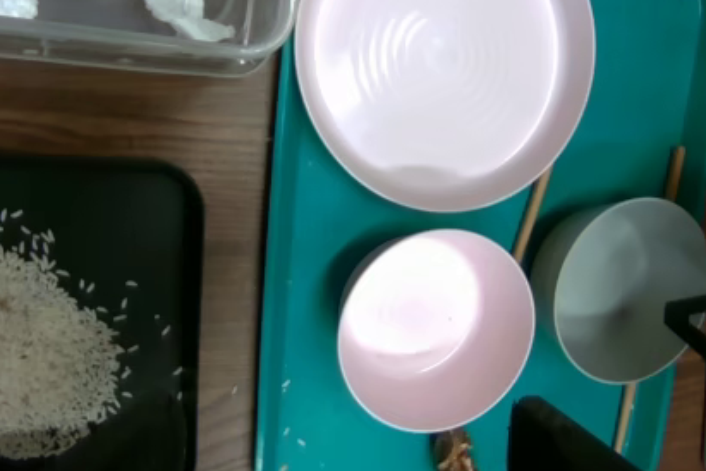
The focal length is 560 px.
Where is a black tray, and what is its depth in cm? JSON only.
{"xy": [119, 207], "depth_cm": 30.7}
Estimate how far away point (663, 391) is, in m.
0.409
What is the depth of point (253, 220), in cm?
33.0
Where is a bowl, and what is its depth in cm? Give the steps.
Location: (437, 313)
Opposite edges: (339, 331), (533, 331)
Apparent size = 533 - 339 = 194 px
Real size ~ 11.7 cm
Depth = focal length * real size / apparent size = 560 * 11.7 / 194 = 33.8 cm
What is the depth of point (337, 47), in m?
0.317
